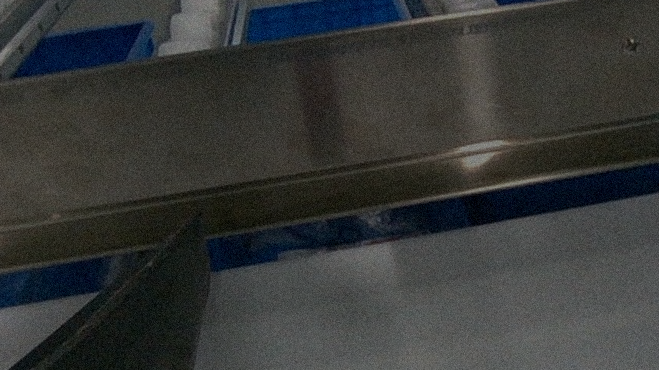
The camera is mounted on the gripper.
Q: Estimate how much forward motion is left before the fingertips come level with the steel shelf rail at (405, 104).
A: 6.1 in more.
